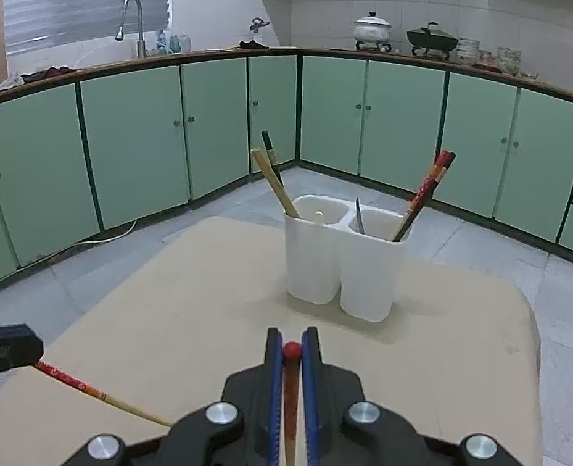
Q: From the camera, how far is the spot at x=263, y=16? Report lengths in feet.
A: 8.2
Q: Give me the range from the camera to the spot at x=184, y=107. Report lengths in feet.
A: 5.5
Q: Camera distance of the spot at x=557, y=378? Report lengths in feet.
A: 3.0
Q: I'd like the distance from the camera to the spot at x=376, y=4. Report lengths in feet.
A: 7.2
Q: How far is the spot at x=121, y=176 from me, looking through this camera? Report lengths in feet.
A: 5.2
